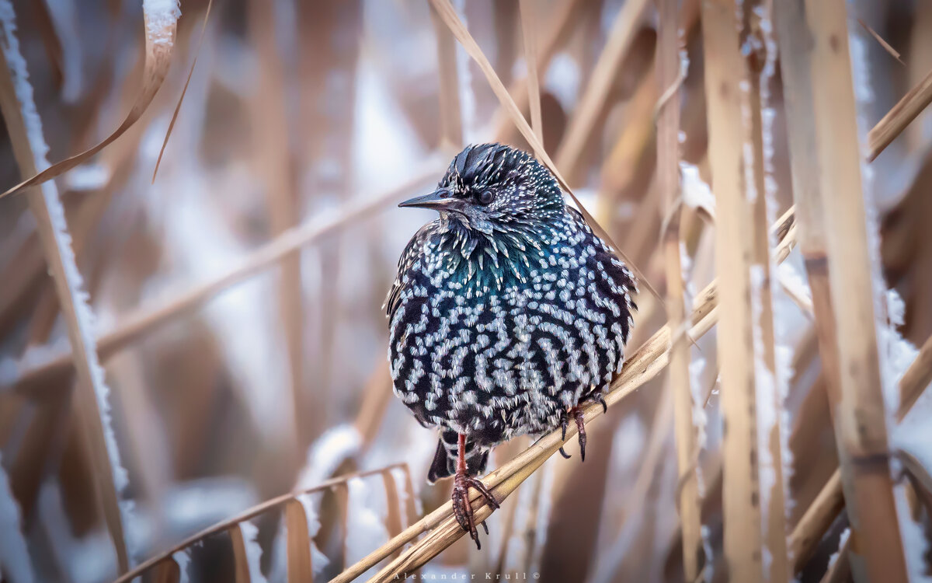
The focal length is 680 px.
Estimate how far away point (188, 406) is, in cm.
35.2
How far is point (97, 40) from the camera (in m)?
0.330
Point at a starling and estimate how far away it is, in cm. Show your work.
Pixel: (503, 314)
Endpoints: (478, 544), (520, 152)
Span in pixels = √((520 − 478)² + (544 − 152)²) = 394 px
True span ≈ 15.5 cm
Depth = focal length × true span / span in pixels = 680 × 15.5 / 394 = 26.8 cm
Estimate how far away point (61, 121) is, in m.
0.330
